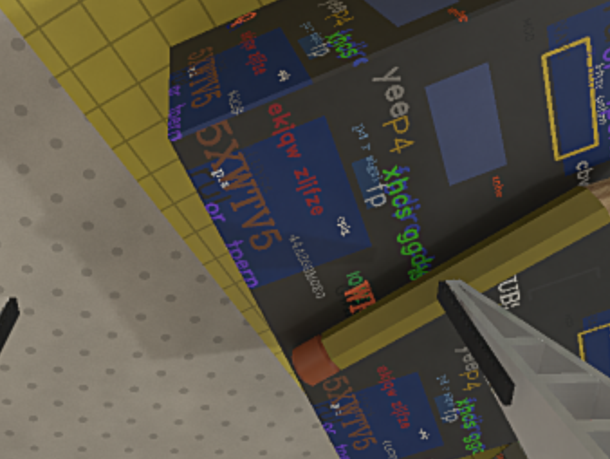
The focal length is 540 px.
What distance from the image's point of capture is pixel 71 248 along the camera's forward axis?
0.20m

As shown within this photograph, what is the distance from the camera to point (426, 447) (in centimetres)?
19.5

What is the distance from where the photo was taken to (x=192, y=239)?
0.20 metres

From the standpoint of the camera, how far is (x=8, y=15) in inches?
5.48

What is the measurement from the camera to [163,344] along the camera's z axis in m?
0.23

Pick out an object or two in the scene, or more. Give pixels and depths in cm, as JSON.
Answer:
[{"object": "pencil", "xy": [471, 268], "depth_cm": 13.9}, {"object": "box", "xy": [517, 112], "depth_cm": 12.3}]

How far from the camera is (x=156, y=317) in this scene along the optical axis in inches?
8.82
